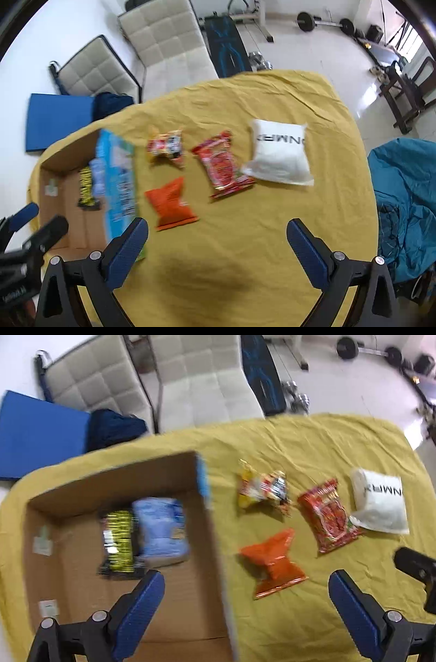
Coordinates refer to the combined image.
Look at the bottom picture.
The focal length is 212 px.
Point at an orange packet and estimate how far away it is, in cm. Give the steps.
Pixel: (273, 564)
Edges: (265, 540), (284, 588)
Span in the image = sqrt((284 - 265)^2 + (588 - 540)^2) = 52 px
True span ≈ 7.8 cm
Distance from the camera = focal length * true span / span in the image = 212 * 7.8 / 52 = 31.8 cm
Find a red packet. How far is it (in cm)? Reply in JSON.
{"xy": [329, 514], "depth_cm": 32.3}
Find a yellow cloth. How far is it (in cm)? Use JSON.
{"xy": [296, 639], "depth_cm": 27.3}
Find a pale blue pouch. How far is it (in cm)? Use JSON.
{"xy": [162, 531], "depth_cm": 27.7}
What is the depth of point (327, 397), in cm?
139.4
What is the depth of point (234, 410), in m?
0.77
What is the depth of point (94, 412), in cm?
63.7
